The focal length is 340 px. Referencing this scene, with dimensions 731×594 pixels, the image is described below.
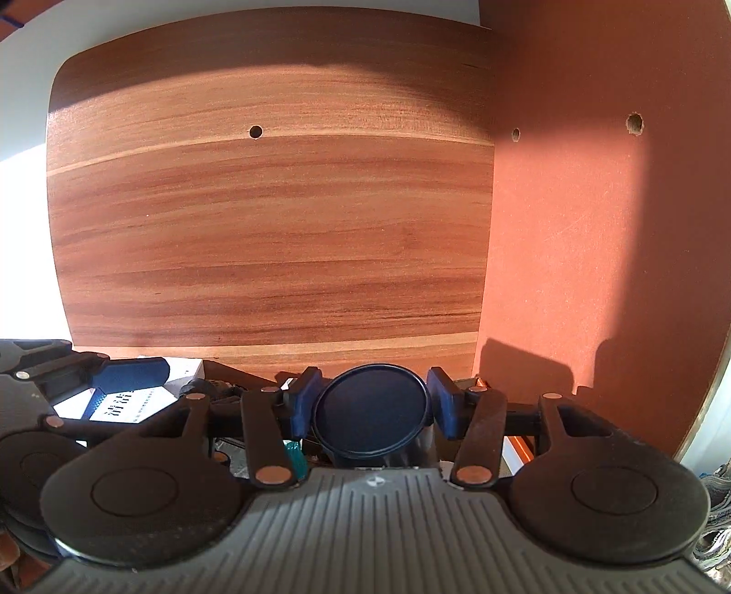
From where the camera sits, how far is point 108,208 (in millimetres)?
138

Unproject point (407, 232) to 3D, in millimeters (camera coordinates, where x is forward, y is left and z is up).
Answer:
(181, -18, 37)

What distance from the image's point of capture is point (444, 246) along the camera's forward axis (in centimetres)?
19.0

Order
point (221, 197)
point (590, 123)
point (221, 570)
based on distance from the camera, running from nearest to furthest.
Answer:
point (221, 570) → point (590, 123) → point (221, 197)

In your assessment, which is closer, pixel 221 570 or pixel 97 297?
pixel 221 570

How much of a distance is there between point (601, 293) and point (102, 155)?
0.867ft

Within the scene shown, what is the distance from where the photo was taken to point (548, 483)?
50mm

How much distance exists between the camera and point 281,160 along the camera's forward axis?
0.15 metres

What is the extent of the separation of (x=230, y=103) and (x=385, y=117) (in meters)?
0.08

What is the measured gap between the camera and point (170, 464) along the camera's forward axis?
0.05 meters

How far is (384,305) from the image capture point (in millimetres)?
190

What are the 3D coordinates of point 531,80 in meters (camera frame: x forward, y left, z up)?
(0.144, -0.087, 0.122)

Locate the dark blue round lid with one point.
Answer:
(371, 414)

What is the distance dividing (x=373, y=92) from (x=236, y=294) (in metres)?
0.13

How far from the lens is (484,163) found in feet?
0.60

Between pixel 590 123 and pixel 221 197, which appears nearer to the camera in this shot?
pixel 590 123

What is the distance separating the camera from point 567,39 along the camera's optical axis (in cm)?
11.1

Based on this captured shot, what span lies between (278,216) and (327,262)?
0.04 metres
